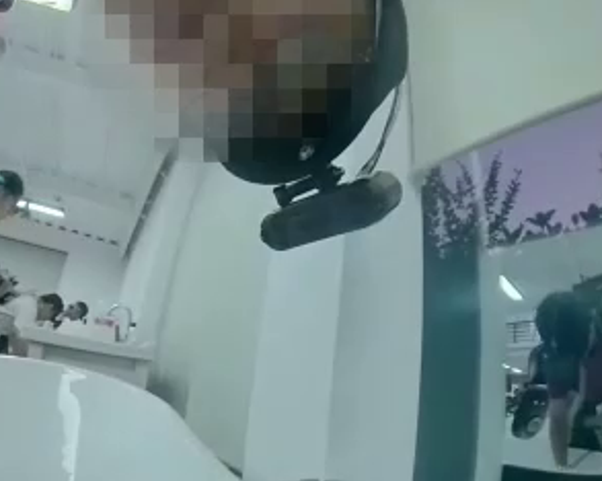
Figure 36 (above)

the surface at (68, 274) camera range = 475.2 cm
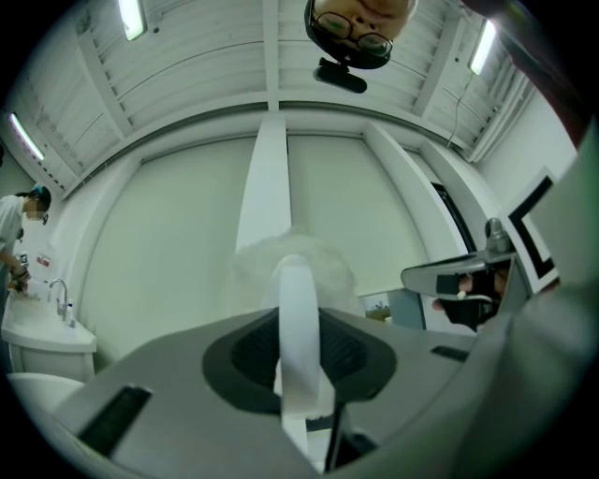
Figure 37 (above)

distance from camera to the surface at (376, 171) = 96.2 cm
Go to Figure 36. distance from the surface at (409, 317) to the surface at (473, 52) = 55.7 cm
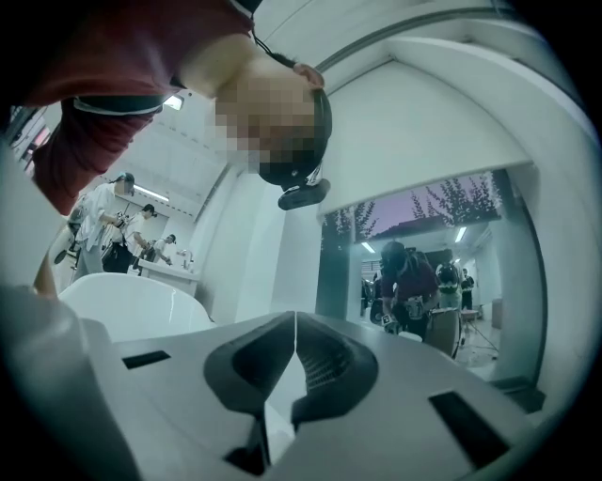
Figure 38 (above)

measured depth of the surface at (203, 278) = 158.0 cm
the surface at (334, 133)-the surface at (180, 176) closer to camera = The surface at (334, 133)
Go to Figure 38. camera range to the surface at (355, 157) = 51.3 cm
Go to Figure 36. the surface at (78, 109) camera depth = 272.0 cm
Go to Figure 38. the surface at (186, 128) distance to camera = 162.3 cm
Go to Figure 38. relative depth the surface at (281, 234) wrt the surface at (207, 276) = -105.3 cm
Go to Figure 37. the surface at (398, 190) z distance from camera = 87.1 cm
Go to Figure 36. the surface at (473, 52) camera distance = 57.2 cm
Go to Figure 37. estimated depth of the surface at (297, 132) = 116.4 cm
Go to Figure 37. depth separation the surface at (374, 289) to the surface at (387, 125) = 54.3 cm
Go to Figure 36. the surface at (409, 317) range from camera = 47.7 cm
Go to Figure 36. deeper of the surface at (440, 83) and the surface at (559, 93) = The surface at (440, 83)
